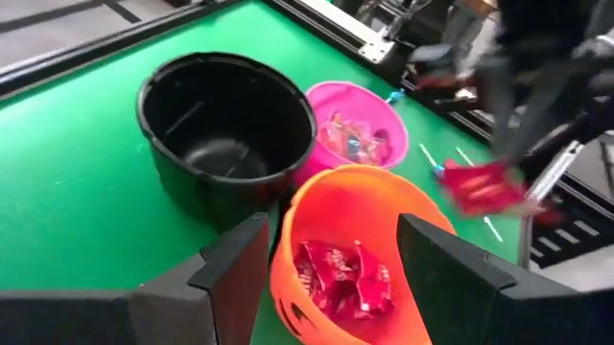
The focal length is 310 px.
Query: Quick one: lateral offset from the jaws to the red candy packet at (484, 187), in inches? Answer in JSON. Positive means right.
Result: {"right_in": 4.6}
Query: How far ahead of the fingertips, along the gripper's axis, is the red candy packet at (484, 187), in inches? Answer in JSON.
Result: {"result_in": 4.5}
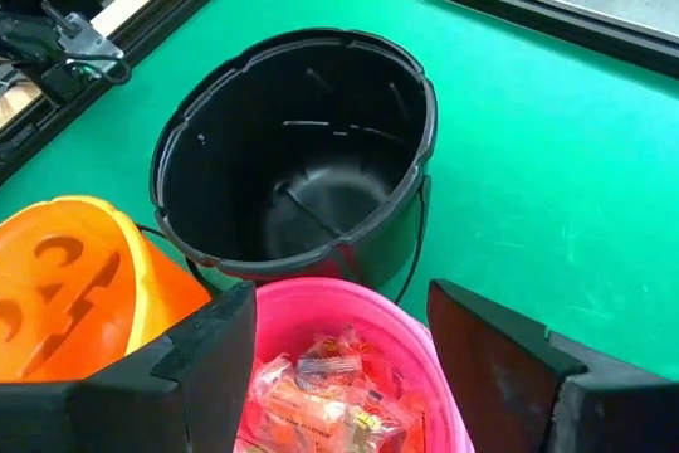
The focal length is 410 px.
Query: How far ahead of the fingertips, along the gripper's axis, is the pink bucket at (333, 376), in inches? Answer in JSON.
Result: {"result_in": 3.5}
